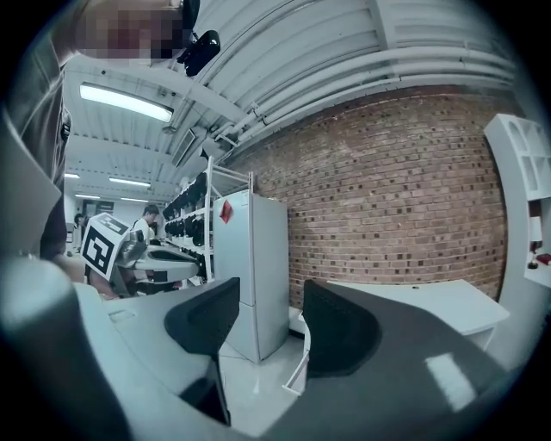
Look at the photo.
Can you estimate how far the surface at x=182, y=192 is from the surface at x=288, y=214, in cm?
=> Approx. 158.5 cm
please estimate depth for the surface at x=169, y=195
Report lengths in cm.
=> Approx. 454.7 cm
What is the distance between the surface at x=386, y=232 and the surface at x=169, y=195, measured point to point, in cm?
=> Approx. 657.7 cm
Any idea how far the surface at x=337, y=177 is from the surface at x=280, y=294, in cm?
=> Approx. 120.0 cm
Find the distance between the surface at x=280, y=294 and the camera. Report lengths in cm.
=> Approx. 111.4 cm
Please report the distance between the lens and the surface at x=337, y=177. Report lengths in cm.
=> Approx. 108.7 cm
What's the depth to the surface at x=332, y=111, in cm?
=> Approx. 109.9 cm
